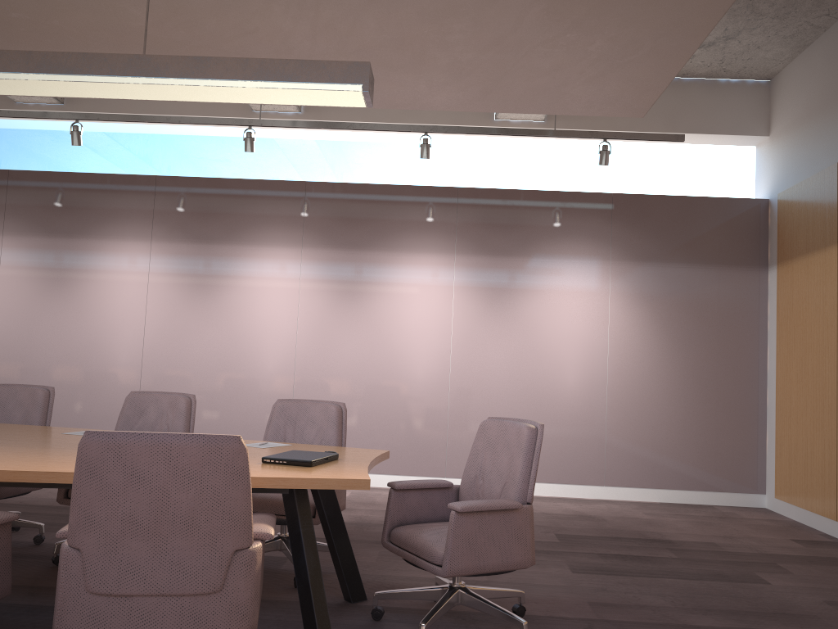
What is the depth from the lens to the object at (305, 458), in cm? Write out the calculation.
Opposite edges: (262, 457), (337, 459)
Actual size across the line of sight ≈ 32.9 cm
Size in the image = √((337 - 262)² + (459 - 457)²) = 75 px
Focal length ≈ 730 px
Depth = focal length × actual size / size in the image = 730 × 32.9 / 75 = 320.2 cm
